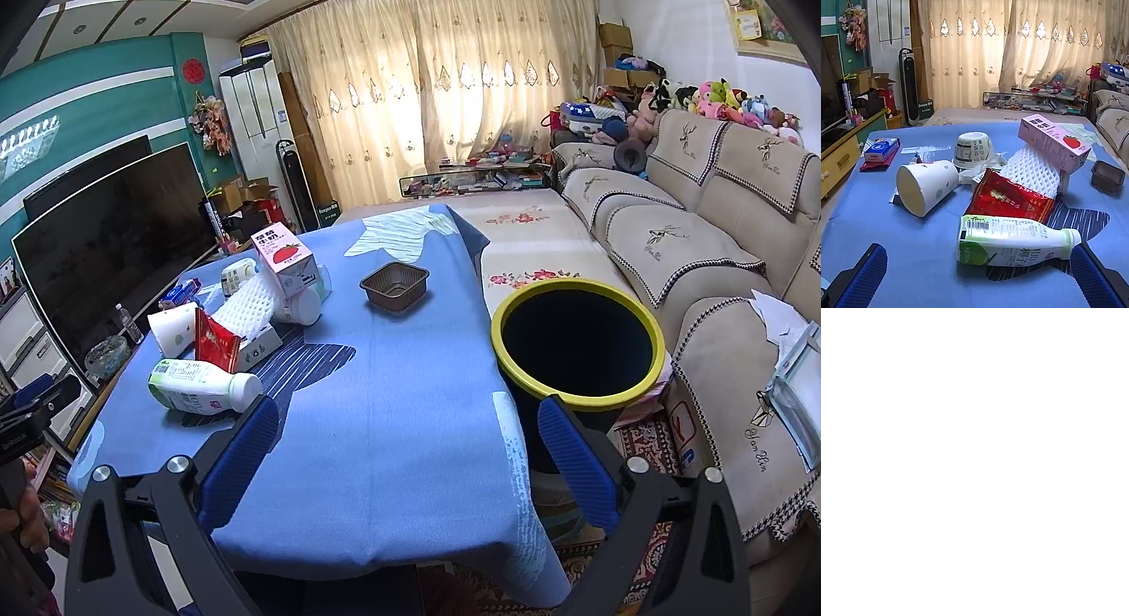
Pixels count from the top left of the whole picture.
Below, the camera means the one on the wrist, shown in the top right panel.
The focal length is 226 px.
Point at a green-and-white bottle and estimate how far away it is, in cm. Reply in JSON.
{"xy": [1014, 242], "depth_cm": 24.2}
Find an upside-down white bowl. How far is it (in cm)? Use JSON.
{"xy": [974, 149], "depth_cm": 42.7}
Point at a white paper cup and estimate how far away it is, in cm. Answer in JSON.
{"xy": [926, 186], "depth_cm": 32.2}
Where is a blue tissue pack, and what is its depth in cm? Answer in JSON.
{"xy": [882, 149], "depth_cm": 47.6}
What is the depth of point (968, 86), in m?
2.785
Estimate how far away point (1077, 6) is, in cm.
191.5
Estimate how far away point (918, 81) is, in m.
2.503
